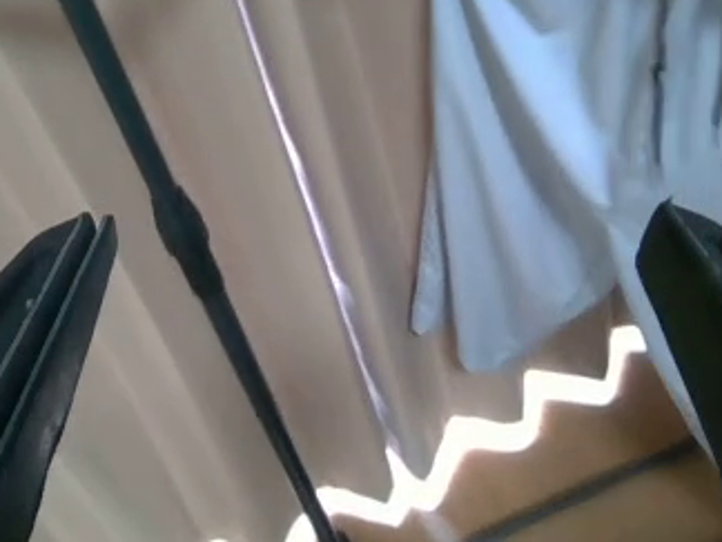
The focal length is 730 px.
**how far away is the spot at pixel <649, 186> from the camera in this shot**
0.610 m

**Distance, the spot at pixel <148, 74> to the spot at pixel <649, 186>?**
0.432 m

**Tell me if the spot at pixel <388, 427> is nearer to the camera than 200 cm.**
yes

